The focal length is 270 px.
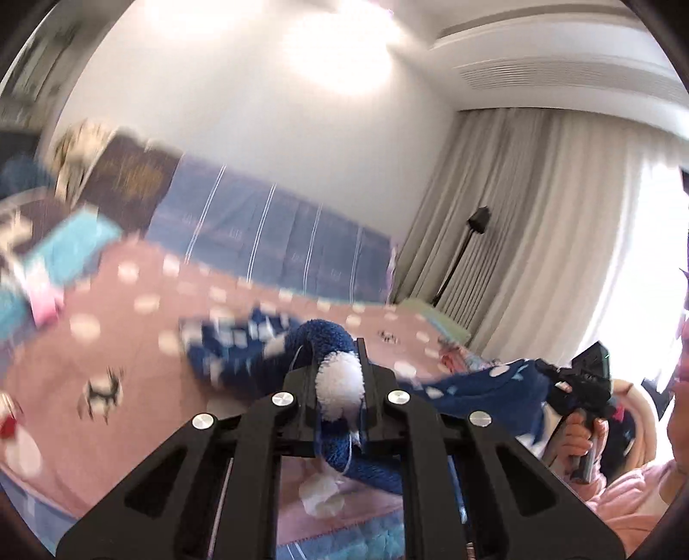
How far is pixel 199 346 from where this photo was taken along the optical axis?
1.274 ft

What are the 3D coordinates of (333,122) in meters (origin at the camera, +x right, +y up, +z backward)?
(-0.059, 1.035, -1.523)

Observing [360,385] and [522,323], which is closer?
[360,385]

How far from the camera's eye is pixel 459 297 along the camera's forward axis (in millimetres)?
1604

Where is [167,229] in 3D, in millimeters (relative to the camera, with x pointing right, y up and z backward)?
(-793, 230, -1004)

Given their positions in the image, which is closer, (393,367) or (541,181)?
(393,367)

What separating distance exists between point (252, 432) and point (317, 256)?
142.4 cm

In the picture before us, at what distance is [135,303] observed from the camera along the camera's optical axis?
452mm

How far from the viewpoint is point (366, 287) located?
5.370ft

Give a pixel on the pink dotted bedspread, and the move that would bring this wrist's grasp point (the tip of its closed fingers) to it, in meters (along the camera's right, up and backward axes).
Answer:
(128, 327), offset (-0.394, -0.052, -0.238)

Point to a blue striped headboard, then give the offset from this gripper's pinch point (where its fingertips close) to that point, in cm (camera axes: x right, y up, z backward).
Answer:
(267, 232), offset (-38.2, 28.0, -118.4)

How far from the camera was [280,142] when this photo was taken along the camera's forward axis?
1.408 meters

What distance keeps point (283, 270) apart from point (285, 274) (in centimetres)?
2.6

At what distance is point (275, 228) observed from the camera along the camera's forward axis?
53.10 inches

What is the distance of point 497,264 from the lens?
4.720ft

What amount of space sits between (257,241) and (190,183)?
0.478 metres

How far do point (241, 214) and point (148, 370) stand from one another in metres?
1.081

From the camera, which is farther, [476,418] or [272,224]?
[272,224]

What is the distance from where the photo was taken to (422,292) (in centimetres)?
187.3

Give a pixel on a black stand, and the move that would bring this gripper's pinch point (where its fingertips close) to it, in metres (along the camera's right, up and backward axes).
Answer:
(479, 219), offset (0.796, 0.387, -1.239)
